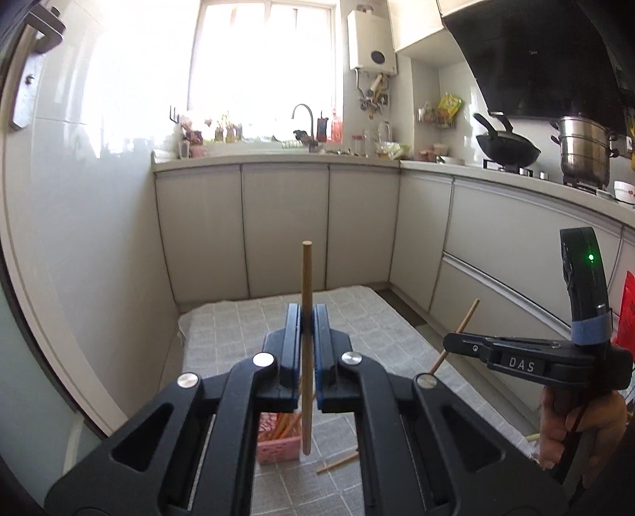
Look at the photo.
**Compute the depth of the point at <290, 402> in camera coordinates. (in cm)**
6.0 centimetres

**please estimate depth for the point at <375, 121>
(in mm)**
1314 millimetres

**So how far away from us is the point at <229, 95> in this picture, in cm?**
117.8 centimetres

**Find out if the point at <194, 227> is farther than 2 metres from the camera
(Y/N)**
N

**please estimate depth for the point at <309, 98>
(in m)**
1.293 metres

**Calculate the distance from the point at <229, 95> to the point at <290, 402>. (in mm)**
1528 millimetres

